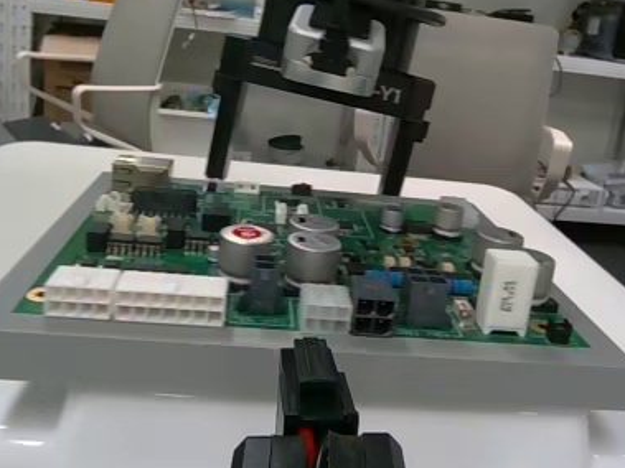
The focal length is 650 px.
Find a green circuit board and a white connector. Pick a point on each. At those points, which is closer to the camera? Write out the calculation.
Green circuit board: at (363, 239), depth ≈ 26.2 cm
White connector: at (315, 308), depth ≈ 19.3 cm
Depths: 19.3 < 26.2
Closer to the camera: white connector
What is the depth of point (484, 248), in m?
0.24
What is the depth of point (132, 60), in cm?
179.9
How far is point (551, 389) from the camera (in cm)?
19.0
